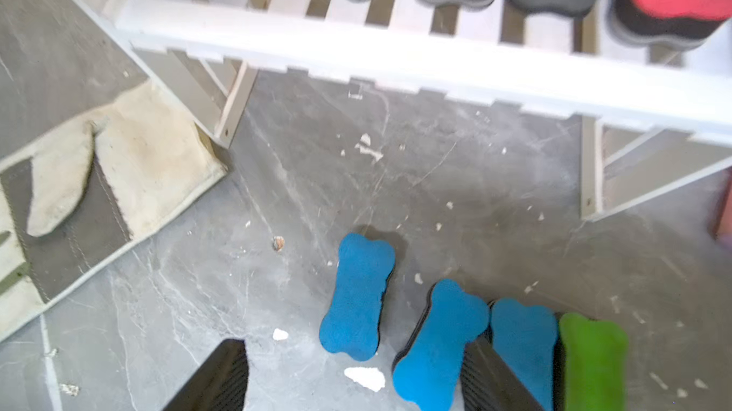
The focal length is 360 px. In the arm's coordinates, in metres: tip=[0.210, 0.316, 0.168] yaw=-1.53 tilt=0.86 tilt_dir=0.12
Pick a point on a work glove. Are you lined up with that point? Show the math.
Work glove: pixel (43, 229)
Spot straight below the gripper: (370, 334)
Error right in the image ~ -0.253 m
Error up in the image ~ 0.064 m
Image right, in the arm's axes = (cos(yaw), sin(yaw)) = (cos(-1.53), sin(-1.53)) = (0.041, -0.999)
Image up, in the arm's axes = (-sin(yaw), cos(yaw)) = (0.999, 0.041)
Move = error right * image right + error up * image up = -0.253 * (0.041, -0.999) + 0.064 * (0.999, 0.041) = (0.054, 0.255) m
Target = tip + move = (0.210, 0.316) + (0.054, 0.255) = (0.264, 0.571) m
Distance to move = sqrt(0.054**2 + 0.255**2) = 0.261 m
Lined up (within 0.02 m)? 0.261 >= 0.02, so no
